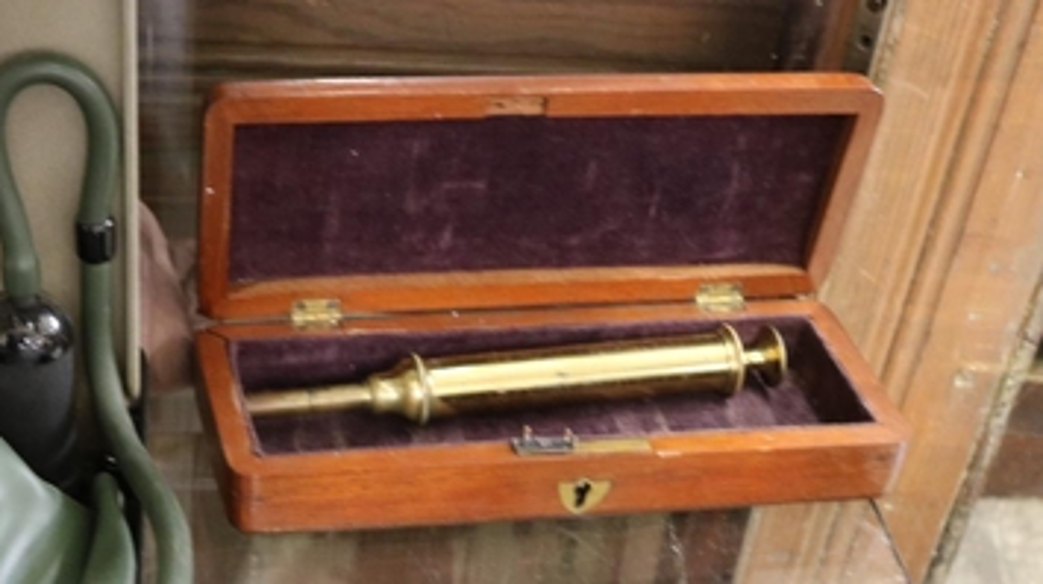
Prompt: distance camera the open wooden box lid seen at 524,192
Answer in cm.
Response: 67.8 centimetres

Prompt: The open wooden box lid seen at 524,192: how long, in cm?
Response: 17.2 centimetres

